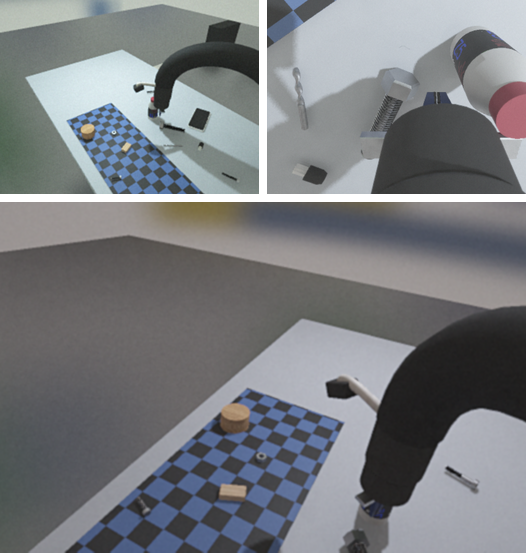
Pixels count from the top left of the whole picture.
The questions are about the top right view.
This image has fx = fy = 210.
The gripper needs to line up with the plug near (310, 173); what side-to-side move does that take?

Left by 15.3 cm.

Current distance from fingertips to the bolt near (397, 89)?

3.7 cm.

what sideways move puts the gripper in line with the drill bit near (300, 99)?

Left by 14.1 cm.

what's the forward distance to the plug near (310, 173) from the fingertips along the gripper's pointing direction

2.4 cm.

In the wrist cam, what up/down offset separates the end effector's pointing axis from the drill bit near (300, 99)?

Down by 2.9 cm.

